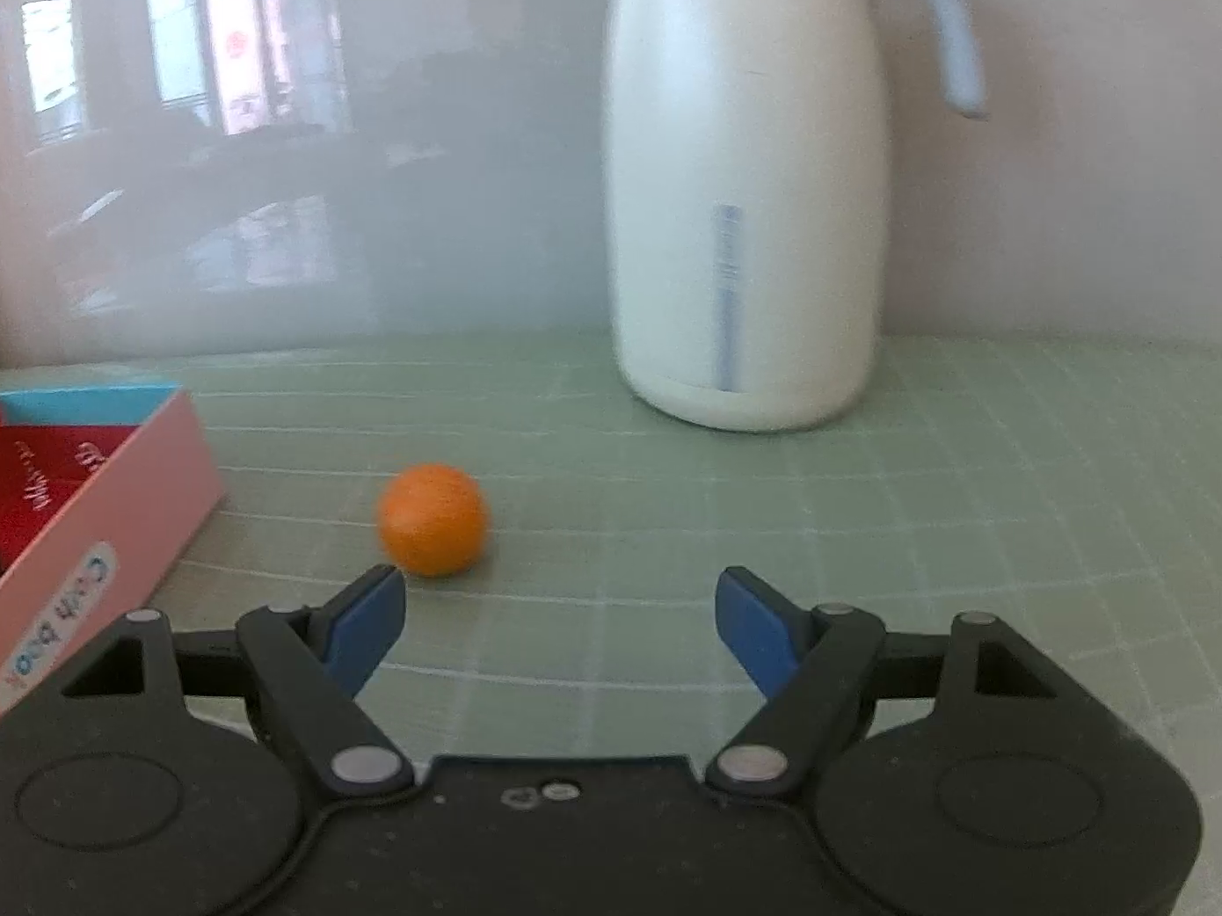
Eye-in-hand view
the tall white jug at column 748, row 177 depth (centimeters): 23
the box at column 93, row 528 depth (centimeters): 19
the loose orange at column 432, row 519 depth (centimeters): 21
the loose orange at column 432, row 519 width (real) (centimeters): 4
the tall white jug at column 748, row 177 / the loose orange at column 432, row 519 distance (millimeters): 169
